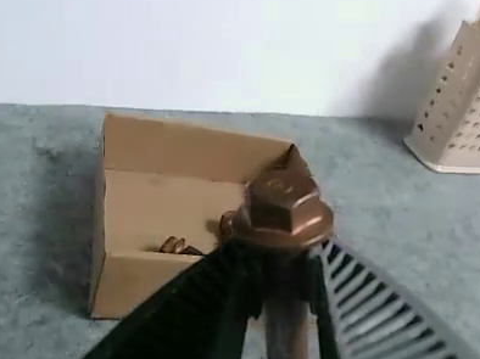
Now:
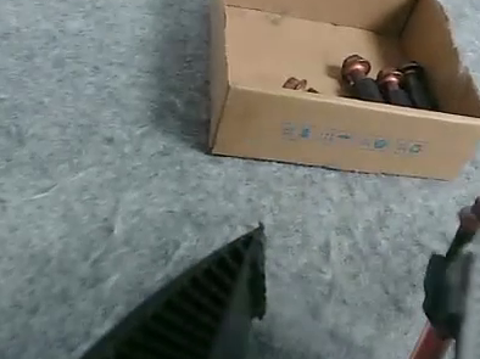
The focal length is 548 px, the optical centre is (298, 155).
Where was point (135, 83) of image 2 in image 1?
[16, 252]
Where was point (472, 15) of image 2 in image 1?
[342, 164]
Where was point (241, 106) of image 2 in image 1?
[117, 272]
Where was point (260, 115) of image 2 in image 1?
[137, 278]
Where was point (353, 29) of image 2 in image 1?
[233, 184]
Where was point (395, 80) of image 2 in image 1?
hidden
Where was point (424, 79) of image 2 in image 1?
hidden
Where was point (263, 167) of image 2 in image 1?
hidden
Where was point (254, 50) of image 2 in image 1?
[137, 210]
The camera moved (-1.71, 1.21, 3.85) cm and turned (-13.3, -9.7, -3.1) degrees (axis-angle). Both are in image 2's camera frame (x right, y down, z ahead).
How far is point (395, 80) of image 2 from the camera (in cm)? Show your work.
Same point in image 1: hidden, so can't triangulate
Estimated depth: about 37.0 cm
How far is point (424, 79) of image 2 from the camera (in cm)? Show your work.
Same point in image 1: hidden, so can't triangulate
Estimated depth: about 38.3 cm
